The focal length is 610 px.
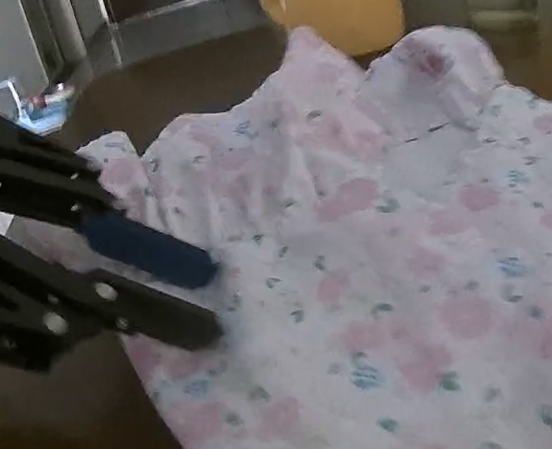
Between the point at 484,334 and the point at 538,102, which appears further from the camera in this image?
the point at 538,102

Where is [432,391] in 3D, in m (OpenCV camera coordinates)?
(0.049, 0.053, 0.186)

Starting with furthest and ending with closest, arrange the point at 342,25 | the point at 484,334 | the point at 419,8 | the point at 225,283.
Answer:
1. the point at 419,8
2. the point at 342,25
3. the point at 225,283
4. the point at 484,334

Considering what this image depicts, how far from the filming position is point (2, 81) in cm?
286.1

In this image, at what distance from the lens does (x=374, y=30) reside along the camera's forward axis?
0.46 metres

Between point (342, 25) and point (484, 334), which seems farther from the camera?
point (342, 25)

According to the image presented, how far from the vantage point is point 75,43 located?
398.1 cm

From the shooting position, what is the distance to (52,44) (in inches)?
144.36

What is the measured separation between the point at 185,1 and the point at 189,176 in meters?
4.52

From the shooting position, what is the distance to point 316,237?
0.26 meters

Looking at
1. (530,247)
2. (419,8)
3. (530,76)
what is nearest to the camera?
(530,247)

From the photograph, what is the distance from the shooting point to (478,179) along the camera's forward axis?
27.0cm

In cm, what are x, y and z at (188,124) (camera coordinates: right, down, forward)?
(-5.0, -5.6, 34.1)

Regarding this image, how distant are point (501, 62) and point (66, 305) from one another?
34.8 cm

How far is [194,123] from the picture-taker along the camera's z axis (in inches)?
13.50

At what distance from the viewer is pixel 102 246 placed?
0.25 m

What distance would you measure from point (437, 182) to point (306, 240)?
2.77 inches

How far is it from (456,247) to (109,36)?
14.719 ft

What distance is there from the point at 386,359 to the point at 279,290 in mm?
58

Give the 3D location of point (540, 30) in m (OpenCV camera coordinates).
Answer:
(0.209, -0.169, 0.461)

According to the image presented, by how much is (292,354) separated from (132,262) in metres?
0.08

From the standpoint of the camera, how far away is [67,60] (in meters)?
3.93

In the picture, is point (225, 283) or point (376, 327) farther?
point (225, 283)
